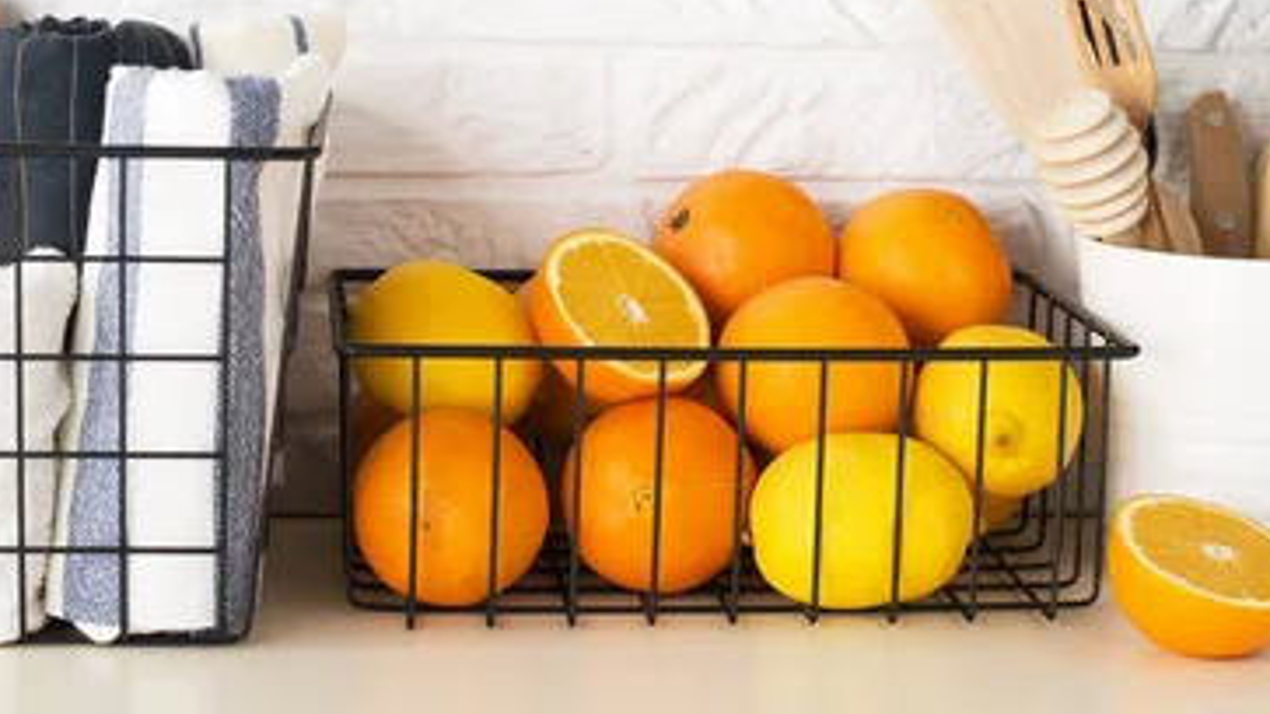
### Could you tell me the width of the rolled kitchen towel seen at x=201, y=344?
72 millimetres

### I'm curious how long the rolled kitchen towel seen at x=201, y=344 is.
195 millimetres

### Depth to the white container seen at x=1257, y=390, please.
1186 millimetres

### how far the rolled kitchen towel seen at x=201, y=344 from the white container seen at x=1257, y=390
397 millimetres

